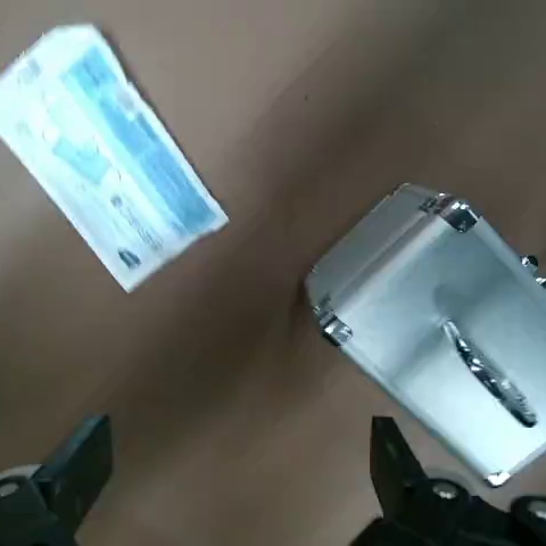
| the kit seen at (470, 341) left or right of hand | Right |
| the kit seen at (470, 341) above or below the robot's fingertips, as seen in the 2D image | Above |
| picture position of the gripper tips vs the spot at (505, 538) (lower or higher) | Higher |
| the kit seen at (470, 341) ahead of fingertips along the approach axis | 0.216 m |
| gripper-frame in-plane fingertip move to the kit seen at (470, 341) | 0.176 m to the right, then 0.029 m down |
